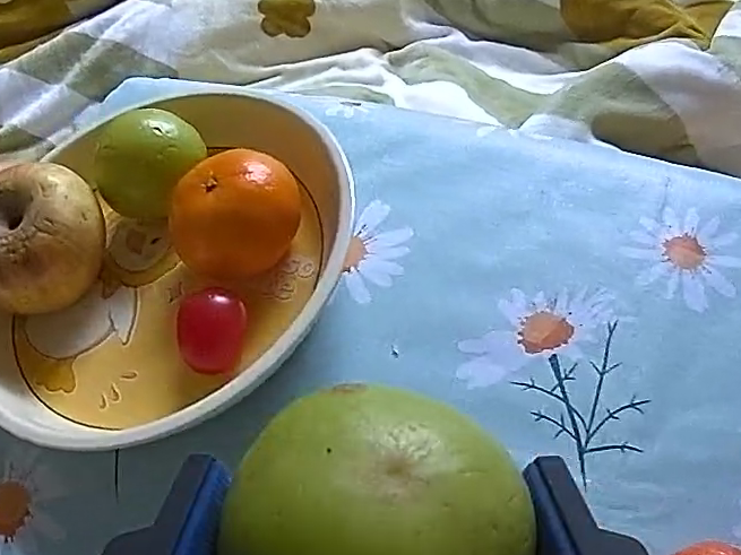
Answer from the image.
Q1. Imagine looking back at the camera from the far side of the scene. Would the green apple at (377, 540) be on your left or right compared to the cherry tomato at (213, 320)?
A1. left

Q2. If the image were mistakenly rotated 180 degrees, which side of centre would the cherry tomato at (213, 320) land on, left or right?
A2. right

